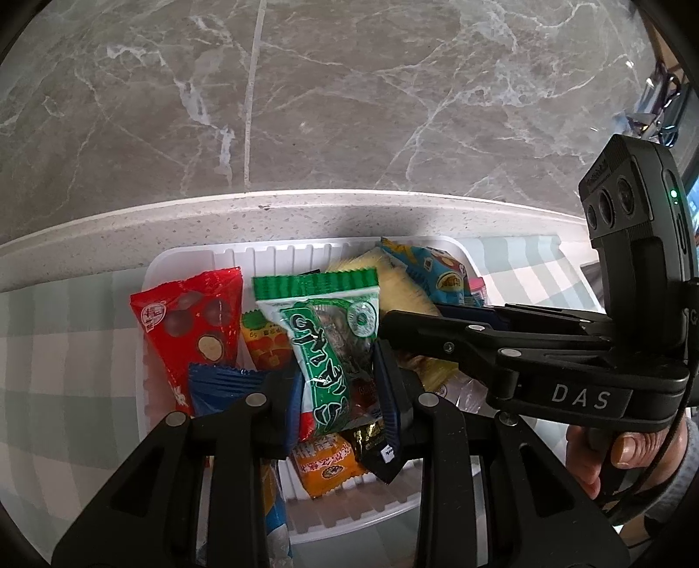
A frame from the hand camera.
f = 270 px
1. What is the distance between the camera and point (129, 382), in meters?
0.156 m
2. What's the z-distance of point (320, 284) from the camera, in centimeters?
10.7 cm
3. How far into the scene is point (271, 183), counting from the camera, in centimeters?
20.9 cm
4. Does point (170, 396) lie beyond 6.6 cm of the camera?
Yes
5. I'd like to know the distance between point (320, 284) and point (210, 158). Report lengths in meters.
0.143 m
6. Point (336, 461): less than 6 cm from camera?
No
